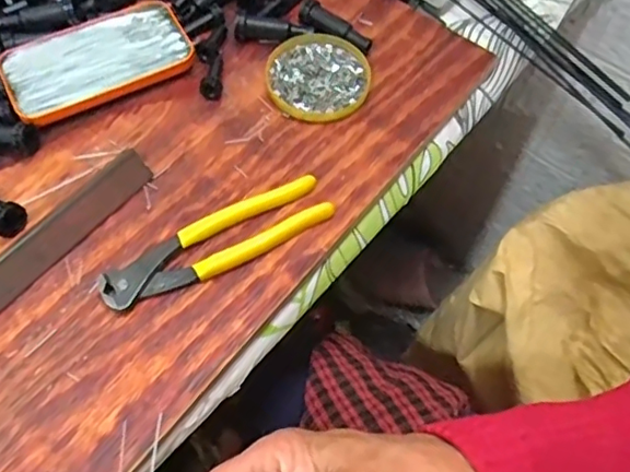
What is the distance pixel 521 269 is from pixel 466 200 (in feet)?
1.51

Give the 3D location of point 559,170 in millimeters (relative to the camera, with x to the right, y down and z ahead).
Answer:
(351, -94, 907)

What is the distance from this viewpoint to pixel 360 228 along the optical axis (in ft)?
1.62

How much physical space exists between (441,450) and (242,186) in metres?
0.28

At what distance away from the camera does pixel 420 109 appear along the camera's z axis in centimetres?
51.2

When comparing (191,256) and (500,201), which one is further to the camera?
(500,201)

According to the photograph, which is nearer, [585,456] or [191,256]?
[585,456]

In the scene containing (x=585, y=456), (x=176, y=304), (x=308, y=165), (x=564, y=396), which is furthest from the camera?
(x=564, y=396)

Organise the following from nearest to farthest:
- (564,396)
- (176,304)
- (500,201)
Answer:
1. (176,304)
2. (564,396)
3. (500,201)

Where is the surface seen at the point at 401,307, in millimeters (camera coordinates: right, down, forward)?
(171, 141, 1240)

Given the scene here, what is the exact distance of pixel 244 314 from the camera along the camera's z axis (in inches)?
16.71

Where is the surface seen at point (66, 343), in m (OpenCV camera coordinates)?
(-0.162, 0.070, 0.410)

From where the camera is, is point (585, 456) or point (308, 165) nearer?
point (585, 456)

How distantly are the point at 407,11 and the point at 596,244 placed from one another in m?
0.32

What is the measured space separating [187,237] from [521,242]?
39.1 centimetres

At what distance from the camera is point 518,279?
68.2 centimetres

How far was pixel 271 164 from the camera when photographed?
1.584ft

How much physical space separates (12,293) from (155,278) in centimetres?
9.6

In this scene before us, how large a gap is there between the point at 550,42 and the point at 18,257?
0.48 metres

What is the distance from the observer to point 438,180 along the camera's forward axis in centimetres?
114.3

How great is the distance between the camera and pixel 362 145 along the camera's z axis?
0.49 metres

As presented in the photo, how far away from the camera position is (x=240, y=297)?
0.43 metres

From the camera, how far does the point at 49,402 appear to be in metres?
0.39
